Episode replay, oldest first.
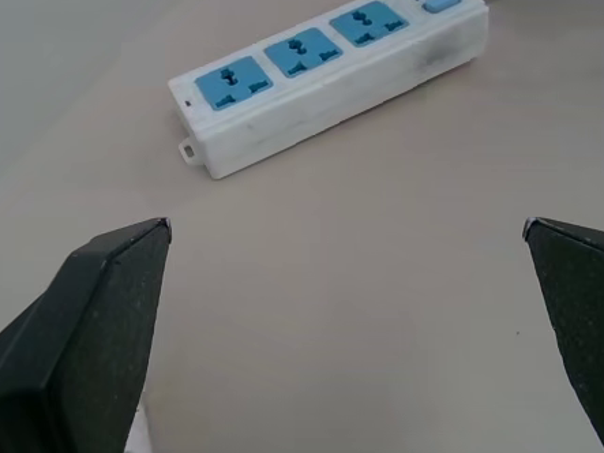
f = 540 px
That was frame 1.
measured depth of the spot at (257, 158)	276 mm
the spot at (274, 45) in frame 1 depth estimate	288 mm
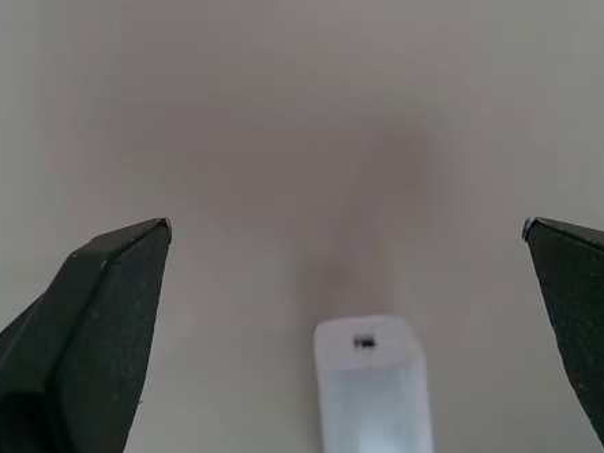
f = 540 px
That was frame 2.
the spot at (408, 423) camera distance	118 mm
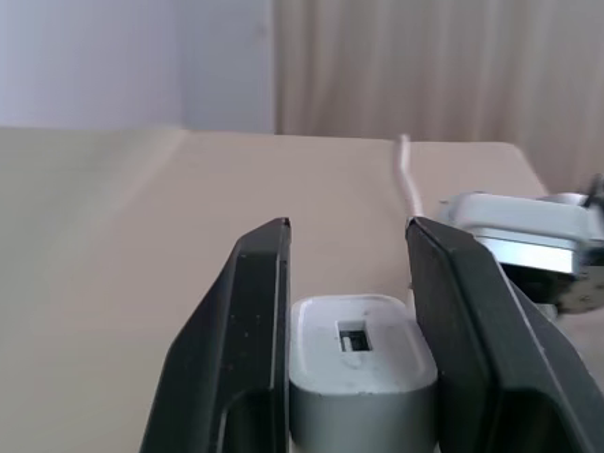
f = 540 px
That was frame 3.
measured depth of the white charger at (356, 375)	75 mm
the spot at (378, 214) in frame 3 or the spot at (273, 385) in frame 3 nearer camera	the spot at (273, 385) in frame 3
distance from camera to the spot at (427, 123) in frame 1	282 mm
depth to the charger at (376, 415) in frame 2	117 mm
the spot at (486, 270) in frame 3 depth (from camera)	77 mm
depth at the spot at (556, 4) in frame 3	1132 mm
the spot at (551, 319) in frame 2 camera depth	97 mm
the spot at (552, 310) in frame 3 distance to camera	231 mm
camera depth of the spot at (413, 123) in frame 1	284 mm
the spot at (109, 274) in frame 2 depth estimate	73 mm
